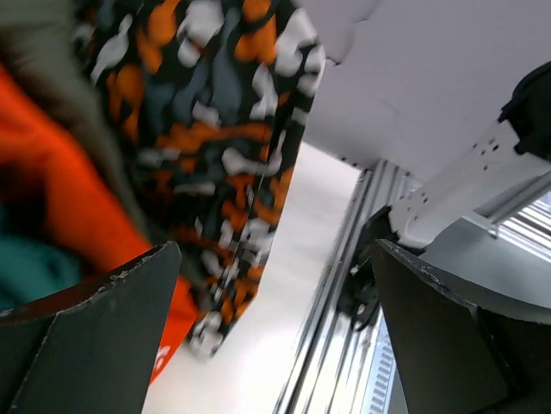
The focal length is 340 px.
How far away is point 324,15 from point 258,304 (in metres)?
0.540

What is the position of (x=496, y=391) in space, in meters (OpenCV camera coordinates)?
(0.045, 0.038, 0.067)

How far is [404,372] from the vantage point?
0.113 meters

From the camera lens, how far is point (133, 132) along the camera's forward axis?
30.0cm

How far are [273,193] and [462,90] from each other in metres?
0.524

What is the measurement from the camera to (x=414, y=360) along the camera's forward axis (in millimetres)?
105

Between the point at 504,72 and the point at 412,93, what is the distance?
0.501 ft

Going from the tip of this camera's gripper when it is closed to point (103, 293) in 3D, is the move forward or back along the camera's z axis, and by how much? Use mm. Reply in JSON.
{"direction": "back", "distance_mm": 61}

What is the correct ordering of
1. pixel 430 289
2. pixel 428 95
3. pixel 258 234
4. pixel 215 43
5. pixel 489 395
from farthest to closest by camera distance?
pixel 428 95 → pixel 258 234 → pixel 215 43 → pixel 430 289 → pixel 489 395

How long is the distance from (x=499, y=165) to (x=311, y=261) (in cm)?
32.1

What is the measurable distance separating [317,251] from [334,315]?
0.381ft

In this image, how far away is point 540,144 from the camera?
0.332 meters

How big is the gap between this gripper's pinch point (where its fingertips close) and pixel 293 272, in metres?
0.425

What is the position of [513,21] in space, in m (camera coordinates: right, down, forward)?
(0.381, -0.292, 0.529)

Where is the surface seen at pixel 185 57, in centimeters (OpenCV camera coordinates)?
(-6.8, -11.2, 25.4)

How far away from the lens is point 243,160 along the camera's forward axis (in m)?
0.293

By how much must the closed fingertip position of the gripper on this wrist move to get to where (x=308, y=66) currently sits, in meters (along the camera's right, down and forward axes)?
(0.025, -0.114, 0.083)

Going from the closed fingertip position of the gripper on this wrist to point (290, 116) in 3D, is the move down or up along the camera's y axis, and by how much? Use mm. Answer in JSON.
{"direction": "up", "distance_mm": 86}

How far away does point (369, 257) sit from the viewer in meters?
0.533

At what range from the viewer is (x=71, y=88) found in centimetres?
23.2

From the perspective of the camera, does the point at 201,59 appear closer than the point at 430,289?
No

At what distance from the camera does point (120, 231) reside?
309 mm

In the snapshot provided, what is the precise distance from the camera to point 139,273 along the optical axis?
4.25 inches

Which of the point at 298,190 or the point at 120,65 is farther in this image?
the point at 298,190

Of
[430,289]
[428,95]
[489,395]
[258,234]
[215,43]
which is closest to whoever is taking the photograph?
[489,395]

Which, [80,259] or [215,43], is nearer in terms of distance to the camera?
[215,43]

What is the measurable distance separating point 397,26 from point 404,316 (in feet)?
2.057
